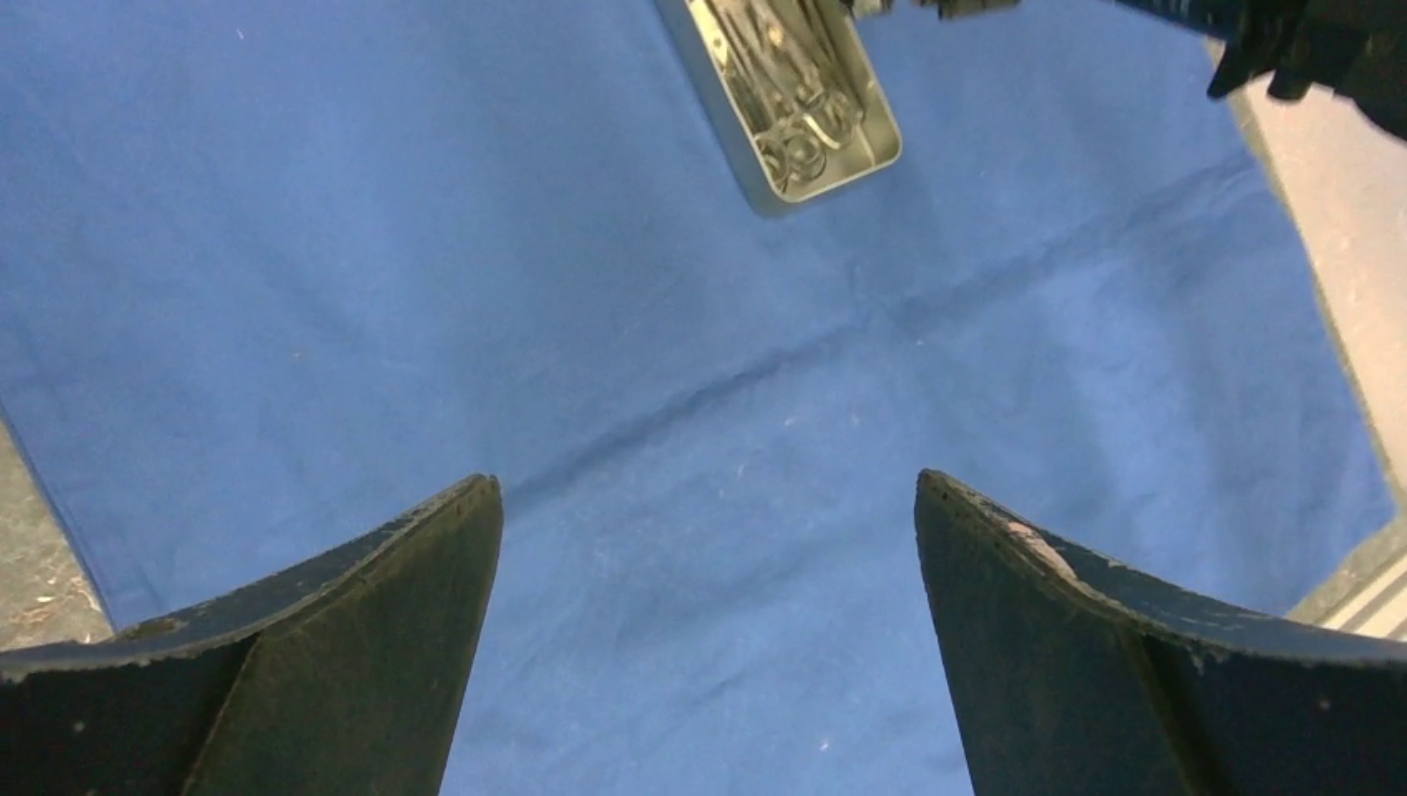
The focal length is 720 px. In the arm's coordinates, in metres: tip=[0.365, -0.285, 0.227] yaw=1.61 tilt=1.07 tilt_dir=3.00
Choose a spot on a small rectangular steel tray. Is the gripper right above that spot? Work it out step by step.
Small rectangular steel tray: pixel (774, 58)
Where the gripper would land: (575, 505)
Error right in the picture ≈ 0.102 m
Error up in the picture ≈ 0.244 m
Picture right, in the arm's axes = (cos(yaw), sin(yaw)) = (cos(1.61), sin(1.61)) = (-0.039, 0.999)
Picture up, in the arm's axes = (-sin(yaw), cos(yaw)) = (-0.999, -0.039)
Move = error right × picture right + error up × picture up = 0.102 × (-0.039, 0.999) + 0.244 × (-0.999, -0.039) = (-0.248, 0.092) m
Goal = tip + move = (0.365, -0.285) + (-0.248, 0.092) = (0.117, -0.193) m
Distance to move = √((-0.248)² + 0.092²) = 0.265 m
Lined up (within 0.02 m)? 0.265 ≥ 0.02, so no
